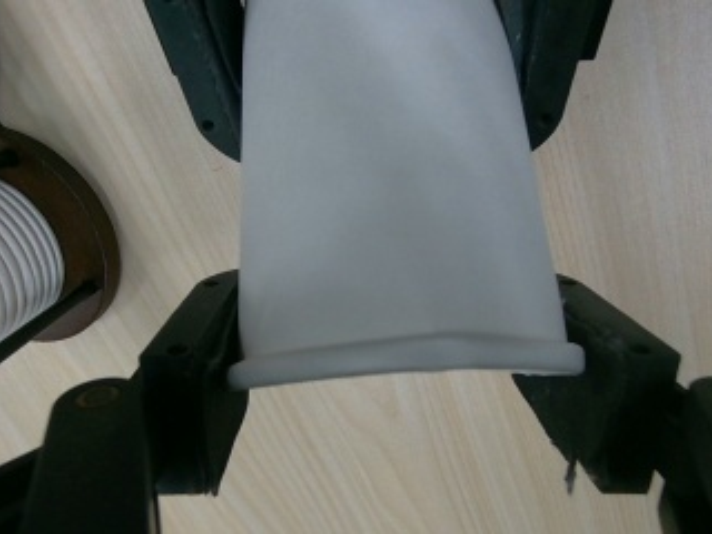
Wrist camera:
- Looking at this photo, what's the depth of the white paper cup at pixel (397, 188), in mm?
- The white paper cup at pixel (397, 188) sits about 53 mm away.
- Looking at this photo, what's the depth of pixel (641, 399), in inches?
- Maybe 2.4 in.
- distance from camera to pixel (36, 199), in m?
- Pixel (36, 199) sits about 0.207 m away.
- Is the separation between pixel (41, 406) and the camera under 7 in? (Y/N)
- N
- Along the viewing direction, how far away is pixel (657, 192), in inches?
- The depth is 7.0 in.
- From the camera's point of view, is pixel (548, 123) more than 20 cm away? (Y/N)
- N
